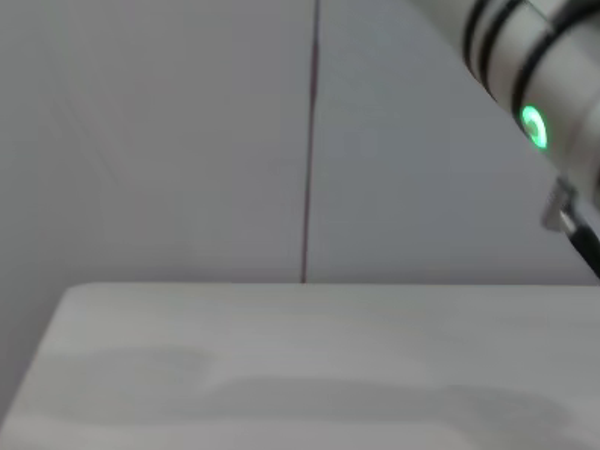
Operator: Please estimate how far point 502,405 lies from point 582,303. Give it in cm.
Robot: 22.7 cm
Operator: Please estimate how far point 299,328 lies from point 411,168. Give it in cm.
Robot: 18.6 cm
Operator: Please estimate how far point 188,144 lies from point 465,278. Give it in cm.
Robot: 27.1 cm
